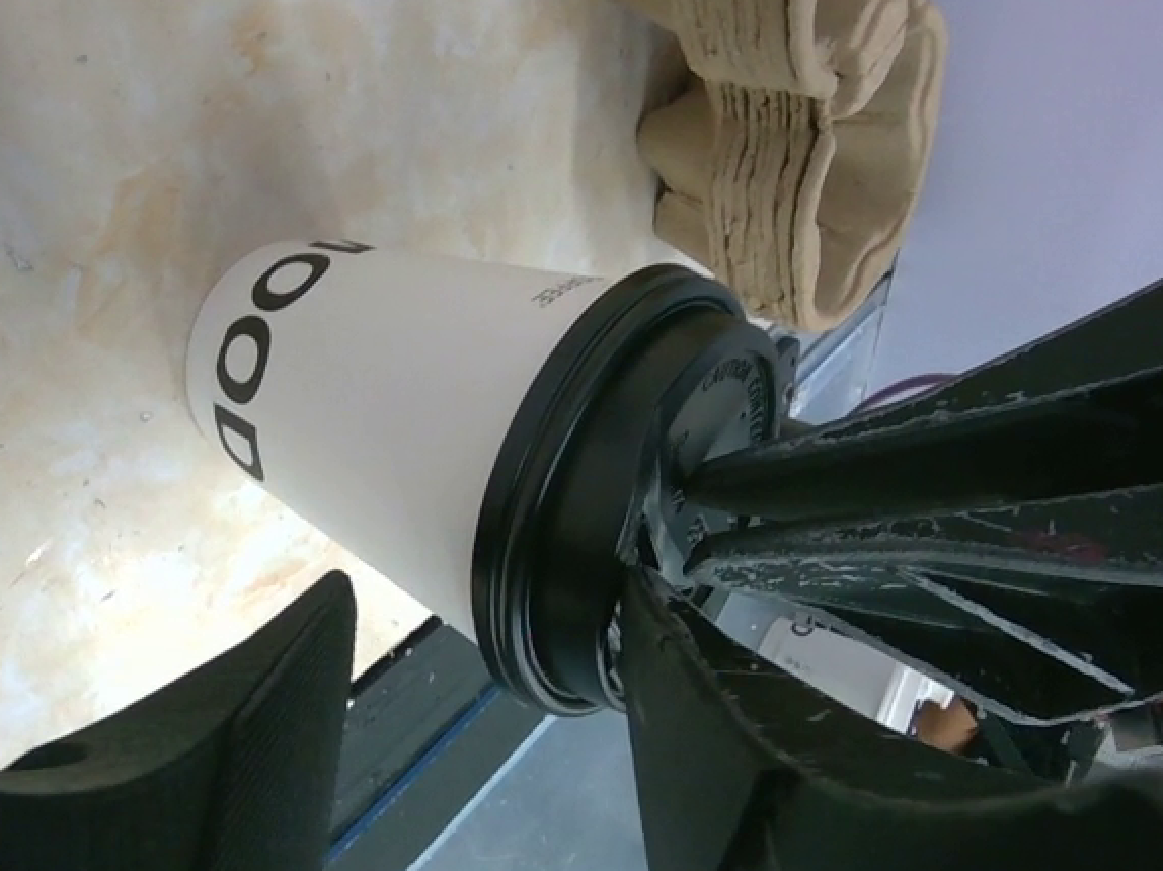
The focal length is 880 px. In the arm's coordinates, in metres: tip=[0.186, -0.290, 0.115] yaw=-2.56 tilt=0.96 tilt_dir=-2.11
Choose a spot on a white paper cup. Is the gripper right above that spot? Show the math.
White paper cup: at (404, 373)
Spot straight below the gripper: (486, 589)
Gap right in the picture ~ 0.013 m (measured in the arm's xy plane; from this camera angle, the point appears left of the landing spot)
Gap up in the picture ~ 0.027 m
Picture right, in the arm's axes = (cos(yaw), sin(yaw)) = (cos(-2.56), sin(-2.56)) = (-0.836, -0.549)
Picture up, in the arm's axes = (-sin(yaw), cos(yaw)) = (0.549, -0.836)
Move = gap right * picture right + gap up * picture up = 0.013 * (-0.836, -0.549) + 0.027 * (0.549, -0.836) = (0.004, -0.030) m
Goal = tip + move = (0.186, -0.290) + (0.004, -0.030) = (0.190, -0.320) m
Length of the move = sqrt(0.004**2 + (-0.030)**2) = 0.030 m
Lined up (within 0.02 m)? 0.030 >= 0.02, so no
